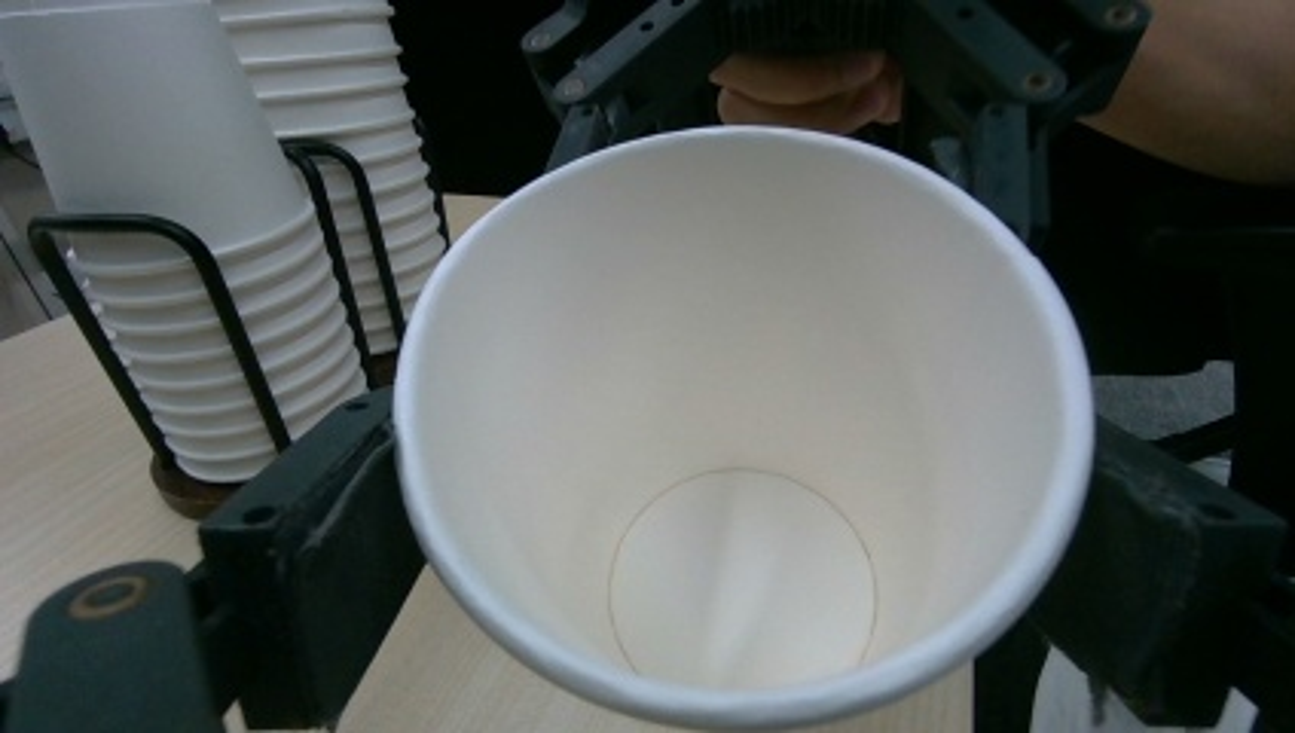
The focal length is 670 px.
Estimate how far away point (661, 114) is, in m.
0.165
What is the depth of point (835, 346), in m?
0.103
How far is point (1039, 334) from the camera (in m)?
0.069
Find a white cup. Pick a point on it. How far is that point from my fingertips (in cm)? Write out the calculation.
Where the fingertips would meet: pixel (704, 411), depth ≈ 11.4 cm
White cup: pixel (743, 404), depth ≈ 12.5 cm
Forward = object depth - fingertip depth = 12.5 - 11.4 = 1.1 cm
Right of the fingertips ≈ 0.8 cm
Down from the fingertips ≈ 0.0 cm
Total distance = √(forward² + right² + down²) = √(1.1² + 0.8² + 0.0²) = 1.4 cm
